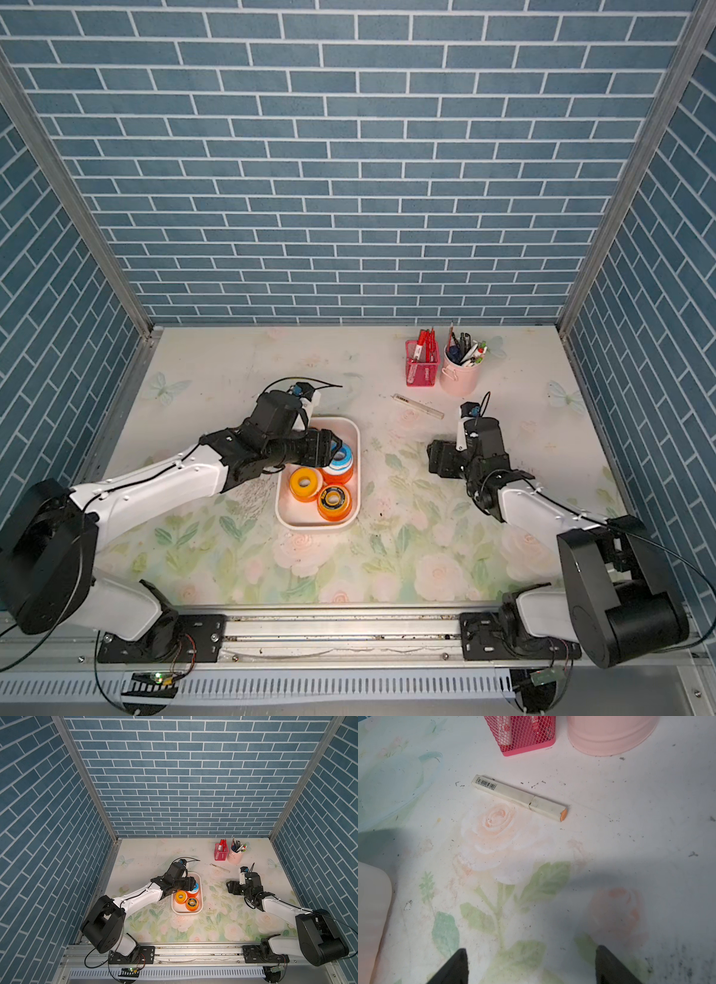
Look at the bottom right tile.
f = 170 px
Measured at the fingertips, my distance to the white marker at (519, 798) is 14.6 centimetres.
